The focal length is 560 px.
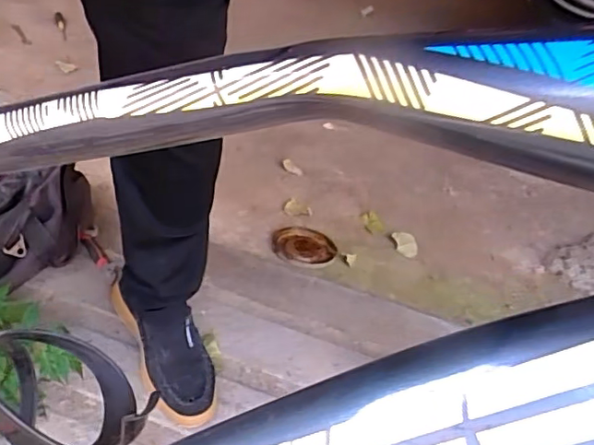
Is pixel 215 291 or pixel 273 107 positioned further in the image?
pixel 215 291

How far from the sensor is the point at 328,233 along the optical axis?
1237 mm

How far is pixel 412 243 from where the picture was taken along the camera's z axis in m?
1.232

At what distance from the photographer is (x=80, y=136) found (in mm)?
189

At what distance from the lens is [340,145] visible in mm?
1570

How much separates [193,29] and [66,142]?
1.131ft

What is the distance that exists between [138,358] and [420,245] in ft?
2.230

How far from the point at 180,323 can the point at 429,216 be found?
77.2 cm

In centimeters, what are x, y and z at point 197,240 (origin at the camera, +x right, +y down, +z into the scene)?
(-13.9, 2.6, 76.0)

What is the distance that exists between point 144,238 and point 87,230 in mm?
363

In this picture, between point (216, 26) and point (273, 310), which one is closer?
point (216, 26)

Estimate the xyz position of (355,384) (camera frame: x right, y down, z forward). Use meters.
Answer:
(0.017, 0.052, 0.180)

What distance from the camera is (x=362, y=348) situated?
0.908 meters

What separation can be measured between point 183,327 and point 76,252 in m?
0.296

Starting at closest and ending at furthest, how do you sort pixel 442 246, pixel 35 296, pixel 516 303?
1. pixel 35 296
2. pixel 516 303
3. pixel 442 246

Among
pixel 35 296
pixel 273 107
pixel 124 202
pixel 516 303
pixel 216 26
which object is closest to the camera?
pixel 273 107

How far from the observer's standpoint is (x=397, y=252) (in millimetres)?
1203

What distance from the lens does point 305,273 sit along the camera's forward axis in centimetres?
106.5

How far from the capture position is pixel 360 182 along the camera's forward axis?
4.694 ft

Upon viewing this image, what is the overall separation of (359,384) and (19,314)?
64.0 centimetres

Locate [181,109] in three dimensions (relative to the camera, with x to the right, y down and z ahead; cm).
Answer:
(-3.7, -3.6, 17.7)

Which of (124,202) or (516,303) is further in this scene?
(516,303)

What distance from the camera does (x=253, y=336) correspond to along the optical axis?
89.1 cm
